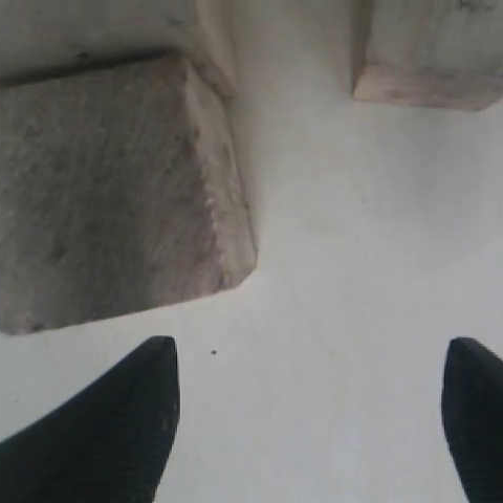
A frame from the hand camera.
the smallest cube located at <446, 47> relative to the jaws, all three axes please
Answer:
3.1 centimetres right, 7.0 centimetres up, 1.9 centimetres forward
what depth is the tan cube located at <103, 210> at
Answer:
9.7 centimetres
Which direction and how far sideways to align the fingertips with the tan cube located at <103, 210>?
Answer:
3.8 centimetres left
To center the gripper's aim on the tan cube located at <103, 210>, which vertical direction in the camera picture?
Answer:
up
